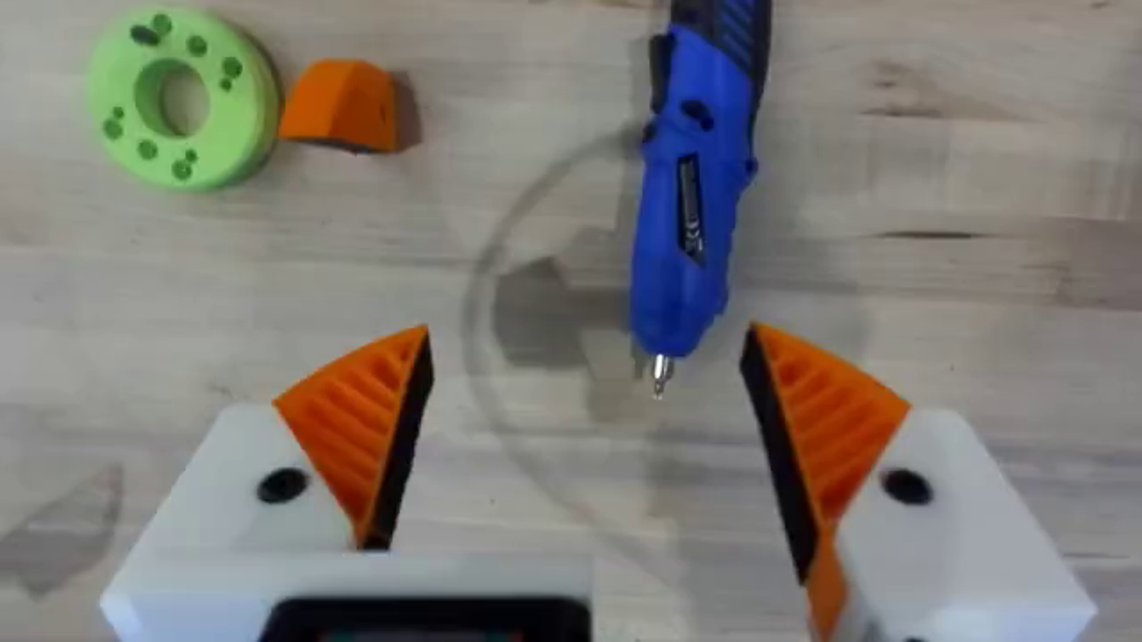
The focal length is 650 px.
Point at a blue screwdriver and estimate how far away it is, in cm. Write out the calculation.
Pixel: (711, 50)
Edges: (643, 192), (737, 200)
Apparent size = sqrt((737 - 643)**2 + (200 - 192)**2) = 94 px
Actual size ~ 4.3 cm
Depth = focal length * actual size / apparent size = 650 * 4.3 / 94 = 29.7 cm
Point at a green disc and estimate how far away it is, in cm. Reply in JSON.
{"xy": [165, 41], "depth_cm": 31.2}
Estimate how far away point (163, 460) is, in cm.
37.2
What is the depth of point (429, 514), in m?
0.371
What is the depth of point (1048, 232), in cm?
33.2
